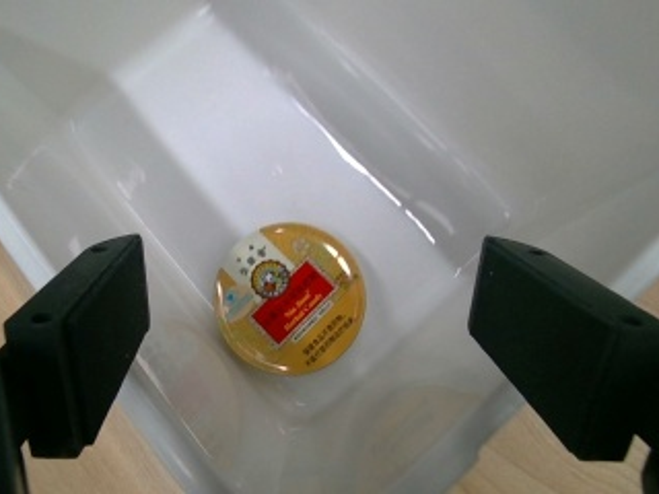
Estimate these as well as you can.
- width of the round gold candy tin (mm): 70
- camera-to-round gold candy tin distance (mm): 212
